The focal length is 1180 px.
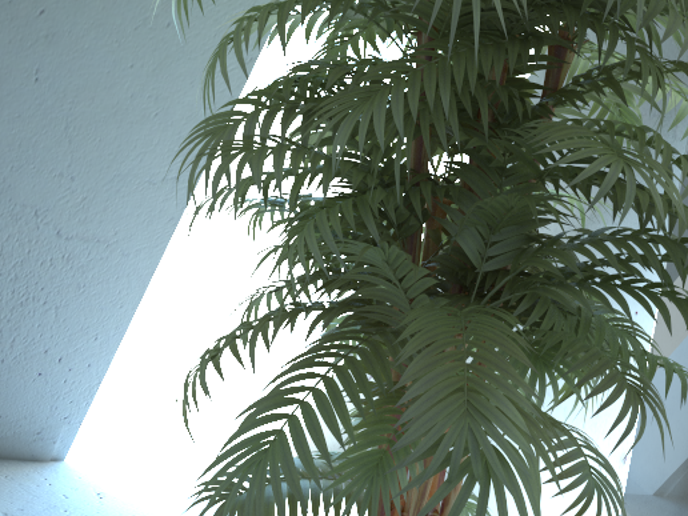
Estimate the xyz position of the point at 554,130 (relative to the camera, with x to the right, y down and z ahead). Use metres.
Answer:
(0.23, -0.14, 1.28)

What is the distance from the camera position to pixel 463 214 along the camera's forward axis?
1.63 m

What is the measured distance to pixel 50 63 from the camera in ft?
7.90

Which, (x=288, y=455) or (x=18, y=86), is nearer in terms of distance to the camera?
(x=288, y=455)

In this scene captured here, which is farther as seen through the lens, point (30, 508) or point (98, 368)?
point (98, 368)

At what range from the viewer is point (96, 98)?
8.22ft

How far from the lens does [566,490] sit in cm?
186

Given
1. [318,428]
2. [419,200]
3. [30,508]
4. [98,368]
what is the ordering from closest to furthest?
[318,428] < [419,200] < [30,508] < [98,368]

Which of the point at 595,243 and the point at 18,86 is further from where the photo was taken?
the point at 18,86

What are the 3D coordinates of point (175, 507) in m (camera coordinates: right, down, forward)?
(-0.45, 0.66, 3.17)

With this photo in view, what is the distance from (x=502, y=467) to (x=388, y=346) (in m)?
0.35

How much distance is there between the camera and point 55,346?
3.03 metres

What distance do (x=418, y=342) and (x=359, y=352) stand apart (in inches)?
9.6

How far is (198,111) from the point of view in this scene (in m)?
2.61

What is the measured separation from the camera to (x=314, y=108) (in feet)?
4.88

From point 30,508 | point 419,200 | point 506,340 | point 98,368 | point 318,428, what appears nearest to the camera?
point 506,340

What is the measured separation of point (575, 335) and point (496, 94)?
13.3 inches

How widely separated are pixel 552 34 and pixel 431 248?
0.35 metres

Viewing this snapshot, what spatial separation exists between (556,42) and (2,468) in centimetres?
221

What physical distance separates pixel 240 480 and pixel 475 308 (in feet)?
1.12

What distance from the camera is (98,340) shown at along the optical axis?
3060 millimetres

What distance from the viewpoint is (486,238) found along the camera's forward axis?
1546 mm

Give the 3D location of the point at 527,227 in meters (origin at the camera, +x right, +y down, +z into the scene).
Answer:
(0.24, -0.04, 1.56)
